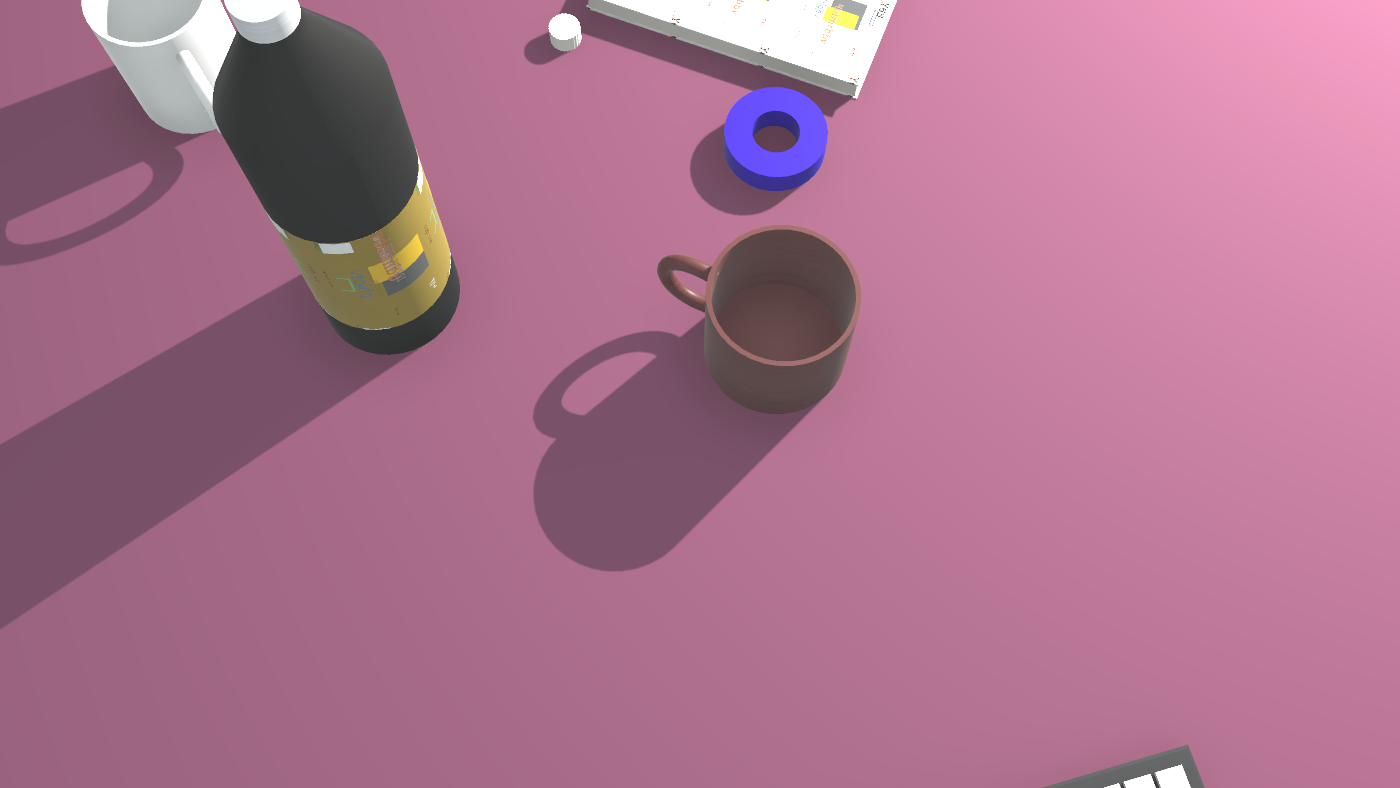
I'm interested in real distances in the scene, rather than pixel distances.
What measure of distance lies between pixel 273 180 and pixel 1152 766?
573 millimetres

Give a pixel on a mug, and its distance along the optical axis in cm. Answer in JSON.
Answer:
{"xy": [168, 60], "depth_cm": 88.5}

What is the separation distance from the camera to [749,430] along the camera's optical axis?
0.889m

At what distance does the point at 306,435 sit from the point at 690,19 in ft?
1.253

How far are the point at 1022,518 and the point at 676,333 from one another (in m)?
0.245

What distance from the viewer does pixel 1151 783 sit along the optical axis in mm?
799

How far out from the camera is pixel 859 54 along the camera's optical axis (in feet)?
3.182

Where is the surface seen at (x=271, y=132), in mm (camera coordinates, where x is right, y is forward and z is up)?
(-203, 675, 124)

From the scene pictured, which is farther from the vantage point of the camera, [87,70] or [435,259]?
[87,70]

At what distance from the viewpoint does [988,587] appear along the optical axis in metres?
0.855

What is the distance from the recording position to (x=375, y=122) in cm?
69.5

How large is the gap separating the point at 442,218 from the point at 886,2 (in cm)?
34.0

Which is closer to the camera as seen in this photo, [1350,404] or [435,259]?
[435,259]

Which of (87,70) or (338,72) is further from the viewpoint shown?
(87,70)

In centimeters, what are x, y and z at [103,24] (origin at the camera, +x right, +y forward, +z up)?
(-38.0, 90.5, 23.5)

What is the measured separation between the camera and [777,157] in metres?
0.938

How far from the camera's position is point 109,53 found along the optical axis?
0.892 metres

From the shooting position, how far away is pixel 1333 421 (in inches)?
35.28
